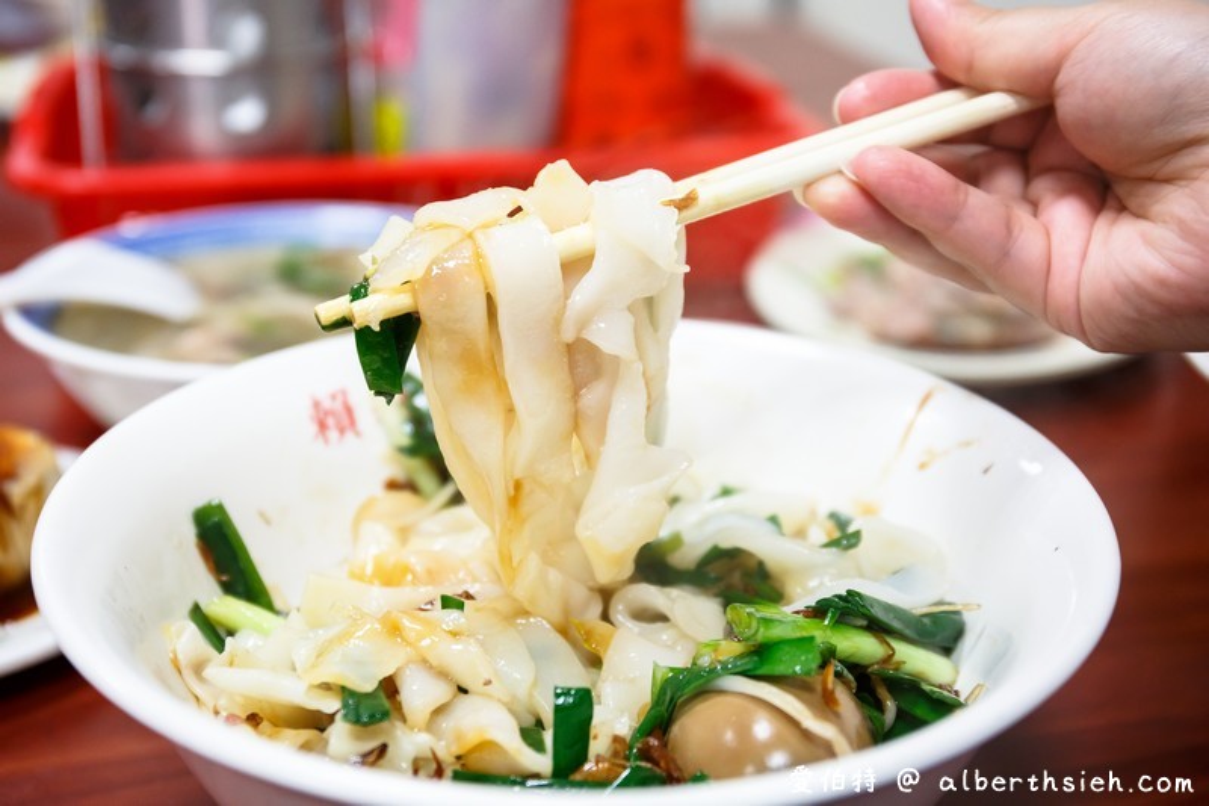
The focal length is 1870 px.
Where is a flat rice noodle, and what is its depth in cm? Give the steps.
Location: (556, 377)
Edges: (552, 168), (561, 626)
Apparent size = √((561 - 552)² + (626 - 168)²) = 458 px
Physical size ≈ 7.4 cm
Depth = focal length × physical size / apparent size = 1870 × 7.4 / 458 = 30.2 cm
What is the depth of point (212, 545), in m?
0.317
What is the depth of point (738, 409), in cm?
35.8
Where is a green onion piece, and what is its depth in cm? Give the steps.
Location: (842, 640)
Edges: (727, 613), (954, 670)
Apparent size = √((954 - 727)² + (670 - 613)²) = 234 px
Physical size ≈ 3.7 cm
Depth = focal length × physical size / apparent size = 1870 × 3.7 / 234 = 29.6 cm
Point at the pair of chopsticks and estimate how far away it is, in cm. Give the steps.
Location: (762, 173)
Edges: (321, 324), (1034, 100)
Apparent size = √((1034 - 321)² + (324 - 100)²) = 747 px
Physical size ≈ 12.4 cm
Depth = focal length × physical size / apparent size = 1870 × 12.4 / 747 = 31.0 cm
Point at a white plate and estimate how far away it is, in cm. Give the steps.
Location: (813, 316)
Edges: (750, 268), (1119, 362)
Apparent size = √((1119 - 750)² + (362 - 268)²) = 381 px
Physical size ≈ 10.0 cm
Depth = focal length × physical size / apparent size = 1870 × 10.0 / 381 = 49.1 cm
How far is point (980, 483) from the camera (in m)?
0.324
